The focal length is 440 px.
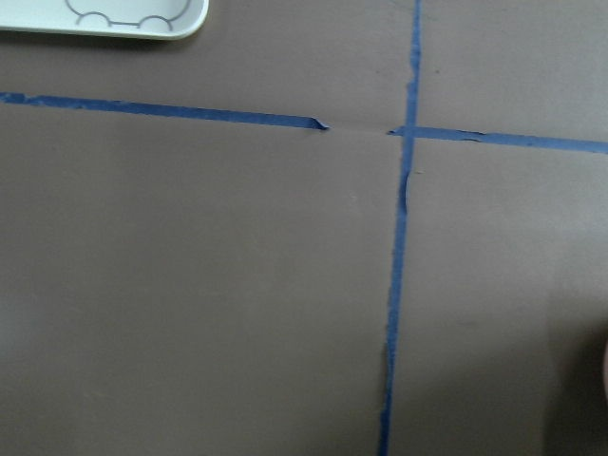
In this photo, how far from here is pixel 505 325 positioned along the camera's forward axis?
39.9 centimetres

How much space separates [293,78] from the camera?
1.316 feet

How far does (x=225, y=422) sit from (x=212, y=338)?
0.244 feet

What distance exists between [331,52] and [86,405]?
0.384 meters

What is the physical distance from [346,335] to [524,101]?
272mm

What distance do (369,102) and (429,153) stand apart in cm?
7.3

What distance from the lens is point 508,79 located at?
16.04 inches

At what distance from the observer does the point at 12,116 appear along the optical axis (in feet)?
1.285

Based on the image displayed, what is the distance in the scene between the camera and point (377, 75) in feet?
1.325

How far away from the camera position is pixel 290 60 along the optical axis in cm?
40.2

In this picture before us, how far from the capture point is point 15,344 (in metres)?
0.385

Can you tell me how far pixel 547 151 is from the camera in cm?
40.6

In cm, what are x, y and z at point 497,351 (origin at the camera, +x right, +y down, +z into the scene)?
(17.4, 11.3, 39.8)

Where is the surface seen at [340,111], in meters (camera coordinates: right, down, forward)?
(0.032, -0.105, 0.401)

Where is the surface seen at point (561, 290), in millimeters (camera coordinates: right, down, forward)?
(235, 59, 402)

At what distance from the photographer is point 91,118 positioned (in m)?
0.394

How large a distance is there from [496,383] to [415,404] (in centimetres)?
7.6

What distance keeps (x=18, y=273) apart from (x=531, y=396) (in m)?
0.473
